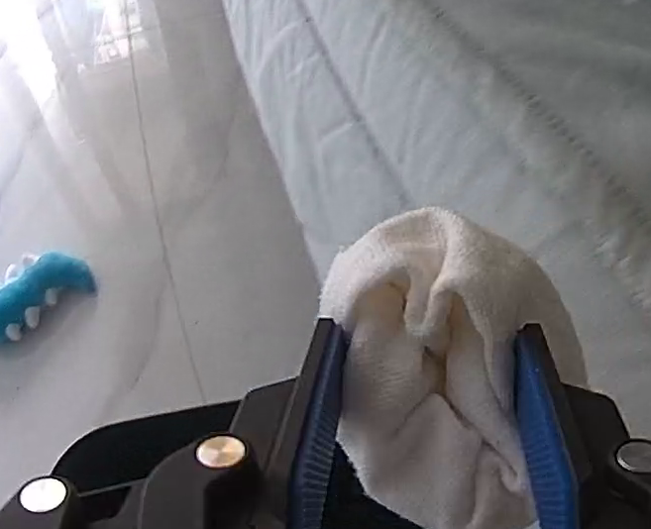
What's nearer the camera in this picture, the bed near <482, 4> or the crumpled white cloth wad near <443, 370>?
the crumpled white cloth wad
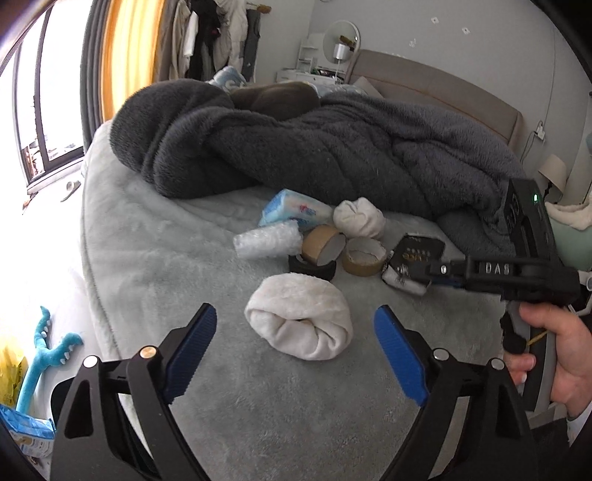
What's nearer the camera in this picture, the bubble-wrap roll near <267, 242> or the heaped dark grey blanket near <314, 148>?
the bubble-wrap roll
